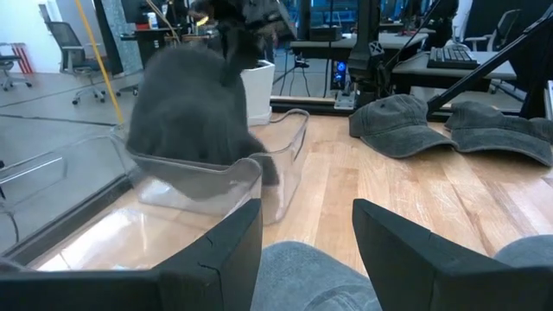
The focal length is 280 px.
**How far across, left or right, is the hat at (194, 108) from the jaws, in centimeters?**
The TCP must translate sideways to align with the hat at (194, 108), by 11.5 centimeters to the left.

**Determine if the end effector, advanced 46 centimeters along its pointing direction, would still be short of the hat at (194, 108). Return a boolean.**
False

